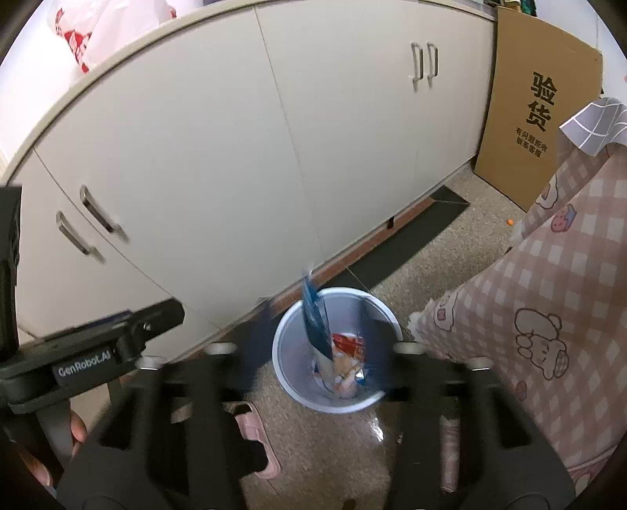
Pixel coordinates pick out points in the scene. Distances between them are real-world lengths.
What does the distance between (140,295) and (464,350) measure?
590 mm

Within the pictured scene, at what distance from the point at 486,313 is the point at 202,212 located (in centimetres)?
43.9

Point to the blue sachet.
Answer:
(315,327)

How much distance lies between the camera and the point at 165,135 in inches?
10.83

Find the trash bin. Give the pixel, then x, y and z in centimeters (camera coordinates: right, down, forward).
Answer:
(287,376), at (-5.2, 25.9, 41.1)

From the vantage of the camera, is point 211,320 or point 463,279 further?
point 463,279

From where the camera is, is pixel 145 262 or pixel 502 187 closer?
pixel 145 262

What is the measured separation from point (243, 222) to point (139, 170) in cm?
23.2

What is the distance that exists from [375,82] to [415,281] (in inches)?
23.09

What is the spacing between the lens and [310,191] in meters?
0.521

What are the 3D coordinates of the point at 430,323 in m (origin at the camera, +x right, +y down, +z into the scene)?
(0.159, 0.112, 0.292)

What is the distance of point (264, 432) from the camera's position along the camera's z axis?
0.509m

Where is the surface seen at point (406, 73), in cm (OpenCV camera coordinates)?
(21.1, -38.5, 42.8)

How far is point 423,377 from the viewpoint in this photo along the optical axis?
0.061 meters

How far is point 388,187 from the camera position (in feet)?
2.210

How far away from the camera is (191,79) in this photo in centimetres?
24.4

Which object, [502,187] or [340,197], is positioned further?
[502,187]

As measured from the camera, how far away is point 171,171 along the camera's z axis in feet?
1.039

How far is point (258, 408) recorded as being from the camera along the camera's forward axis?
1.864 feet
